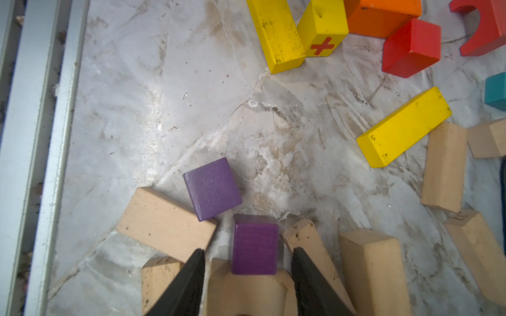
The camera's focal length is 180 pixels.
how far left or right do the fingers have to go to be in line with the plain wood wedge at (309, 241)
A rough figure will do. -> right by 4 cm
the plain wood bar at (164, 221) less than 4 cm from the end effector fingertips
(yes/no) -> no
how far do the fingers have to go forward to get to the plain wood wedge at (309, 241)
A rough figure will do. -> 3 cm
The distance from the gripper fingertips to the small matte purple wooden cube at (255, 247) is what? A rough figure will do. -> 2 cm
